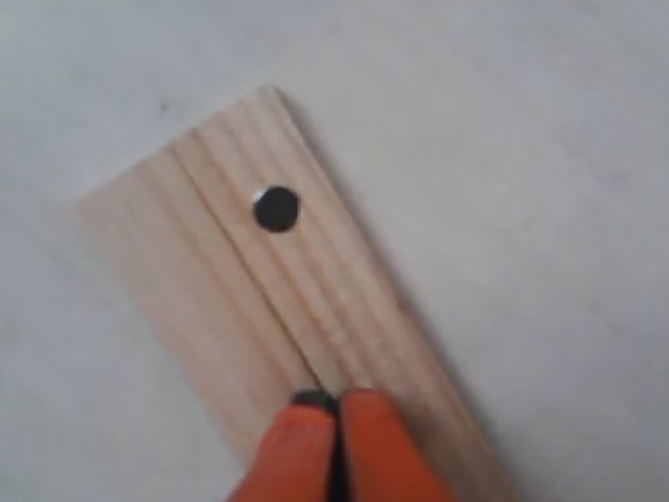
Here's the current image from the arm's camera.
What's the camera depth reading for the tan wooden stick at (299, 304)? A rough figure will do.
13 cm from the camera.
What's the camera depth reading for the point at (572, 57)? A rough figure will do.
13 cm from the camera.
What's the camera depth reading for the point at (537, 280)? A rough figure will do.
13 cm from the camera.
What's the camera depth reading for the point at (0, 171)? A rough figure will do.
13 cm from the camera.
